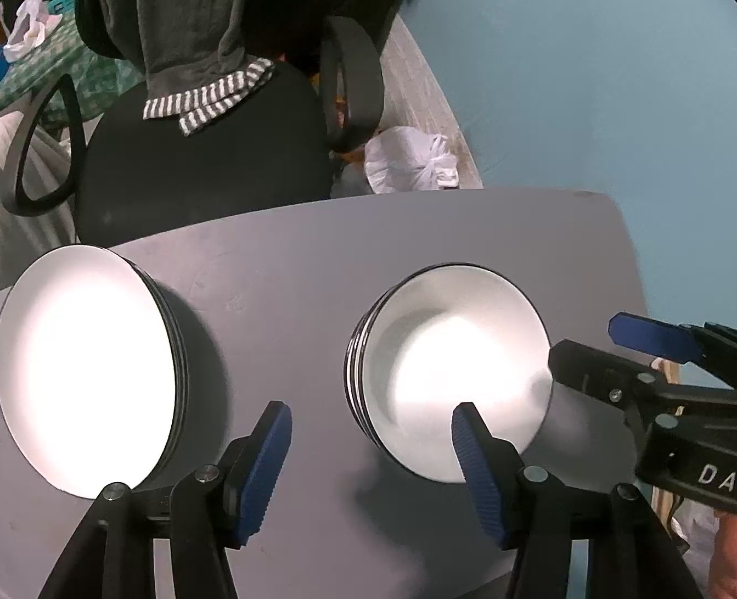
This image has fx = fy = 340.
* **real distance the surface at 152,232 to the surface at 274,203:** 200 mm
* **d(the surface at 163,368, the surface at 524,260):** 312 mm
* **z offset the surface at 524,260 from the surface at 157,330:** 116 mm
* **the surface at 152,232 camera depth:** 438 mm
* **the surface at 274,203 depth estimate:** 483 mm
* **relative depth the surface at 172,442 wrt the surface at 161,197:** -277 mm
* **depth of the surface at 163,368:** 179 mm
